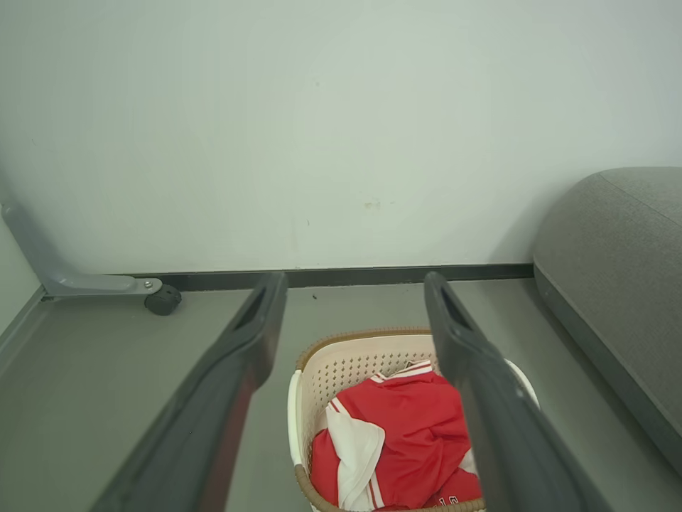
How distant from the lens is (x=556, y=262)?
2.154ft

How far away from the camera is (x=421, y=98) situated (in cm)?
57.4

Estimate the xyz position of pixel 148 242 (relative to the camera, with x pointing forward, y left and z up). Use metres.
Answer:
(0.682, 0.378, 0.025)

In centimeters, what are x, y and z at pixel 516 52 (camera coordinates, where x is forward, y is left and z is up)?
(54.0, -28.1, 32.7)

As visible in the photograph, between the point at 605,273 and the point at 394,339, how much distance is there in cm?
38.2

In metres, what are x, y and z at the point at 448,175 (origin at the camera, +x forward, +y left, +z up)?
(0.662, -0.210, 0.156)

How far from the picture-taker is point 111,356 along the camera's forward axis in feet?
2.01

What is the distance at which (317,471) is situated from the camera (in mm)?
428

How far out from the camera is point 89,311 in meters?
0.70

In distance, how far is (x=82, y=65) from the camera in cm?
50.0

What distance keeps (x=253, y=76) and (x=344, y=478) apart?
0.58 m

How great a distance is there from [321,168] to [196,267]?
341 mm

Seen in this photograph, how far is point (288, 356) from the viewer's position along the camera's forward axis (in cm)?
62.9

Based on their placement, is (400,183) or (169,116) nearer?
(169,116)

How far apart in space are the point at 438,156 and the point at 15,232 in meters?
0.76

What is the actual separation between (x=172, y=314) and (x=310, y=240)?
32.3cm

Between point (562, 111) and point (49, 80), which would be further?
point (562, 111)

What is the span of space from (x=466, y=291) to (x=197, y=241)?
60.5 cm

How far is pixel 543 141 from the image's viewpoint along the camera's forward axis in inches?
24.97

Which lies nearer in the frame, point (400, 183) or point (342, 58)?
point (342, 58)

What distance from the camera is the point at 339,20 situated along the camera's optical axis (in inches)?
19.68
